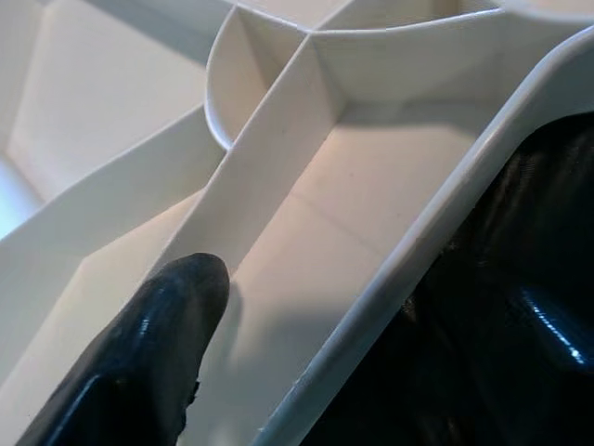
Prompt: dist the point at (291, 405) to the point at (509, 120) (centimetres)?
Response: ~7.5 centimetres

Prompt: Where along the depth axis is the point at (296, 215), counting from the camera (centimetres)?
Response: ~13.8 centimetres

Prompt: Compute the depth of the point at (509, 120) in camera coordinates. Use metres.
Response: ~0.080 metres

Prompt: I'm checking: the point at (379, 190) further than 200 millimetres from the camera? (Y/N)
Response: N

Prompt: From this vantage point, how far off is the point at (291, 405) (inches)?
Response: ~3.1 inches

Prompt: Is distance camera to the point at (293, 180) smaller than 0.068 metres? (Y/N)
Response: N

